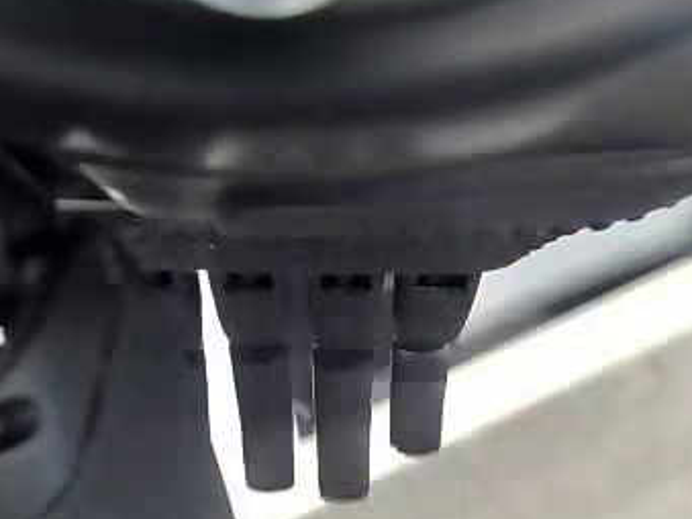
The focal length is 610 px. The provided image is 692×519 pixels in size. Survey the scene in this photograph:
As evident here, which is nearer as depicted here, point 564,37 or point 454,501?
point 564,37

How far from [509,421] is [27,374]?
656mm

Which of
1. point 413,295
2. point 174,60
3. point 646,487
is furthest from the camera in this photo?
point 646,487

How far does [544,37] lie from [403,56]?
1.2 centimetres

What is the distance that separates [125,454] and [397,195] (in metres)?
0.04

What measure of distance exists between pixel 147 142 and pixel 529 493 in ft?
2.06

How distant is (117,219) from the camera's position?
66mm

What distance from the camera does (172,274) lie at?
7.1 cm

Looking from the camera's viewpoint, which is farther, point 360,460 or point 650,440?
point 650,440

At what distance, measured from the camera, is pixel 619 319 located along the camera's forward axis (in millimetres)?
722

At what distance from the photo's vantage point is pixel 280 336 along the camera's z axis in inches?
4.87

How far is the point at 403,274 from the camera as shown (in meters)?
0.11

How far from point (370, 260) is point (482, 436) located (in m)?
0.60

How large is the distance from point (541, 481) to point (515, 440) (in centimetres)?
5.1

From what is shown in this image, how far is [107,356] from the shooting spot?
0.199ft

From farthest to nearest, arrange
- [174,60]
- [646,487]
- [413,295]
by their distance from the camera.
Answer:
[646,487] → [413,295] → [174,60]

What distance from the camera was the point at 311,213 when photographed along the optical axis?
65mm

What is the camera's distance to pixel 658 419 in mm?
631

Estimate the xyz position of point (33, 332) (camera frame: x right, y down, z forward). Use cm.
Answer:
(-2.8, 0.7, 5.5)

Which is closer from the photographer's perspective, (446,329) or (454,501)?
(446,329)

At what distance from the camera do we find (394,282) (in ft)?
0.39

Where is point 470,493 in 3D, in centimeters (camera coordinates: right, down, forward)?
(12.7, 23.9, 60.6)

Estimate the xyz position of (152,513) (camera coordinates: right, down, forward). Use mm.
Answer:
(-21, 28, 65)
